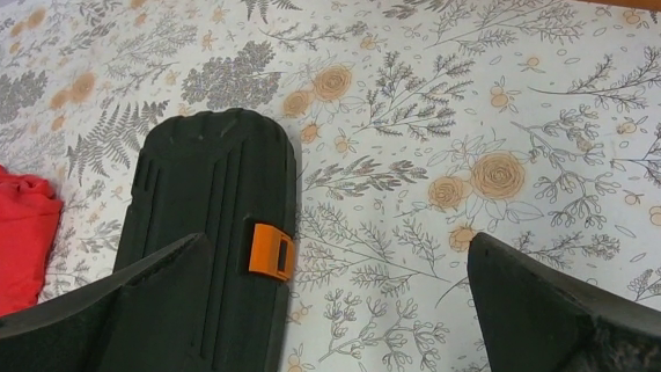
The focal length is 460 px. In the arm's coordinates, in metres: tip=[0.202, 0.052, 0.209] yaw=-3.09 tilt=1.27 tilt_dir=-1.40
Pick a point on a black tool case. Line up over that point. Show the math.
Black tool case: pixel (214, 176)
Spot straight below the gripper: (445, 310)
Error right in the picture: about -0.164 m
Error up in the picture: about 0.105 m
Picture right, in the arm's axes = (cos(yaw), sin(yaw)) = (cos(-3.09), sin(-3.09)) = (-0.999, -0.052)
Picture up, in the arm's axes = (-sin(yaw), cos(yaw)) = (0.052, -0.999)
Move = error right * picture right + error up * picture up = -0.164 * (-0.999, -0.052) + 0.105 * (0.052, -0.999) = (0.169, -0.096) m
Target = tip + move = (0.202, 0.052) + (0.169, -0.096) = (0.371, -0.044) m
Distance to move = sqrt(0.169^2 + (-0.096)^2) = 0.194 m
Lined up before the move (within 0.02 m)? 0.194 >= 0.02, so no
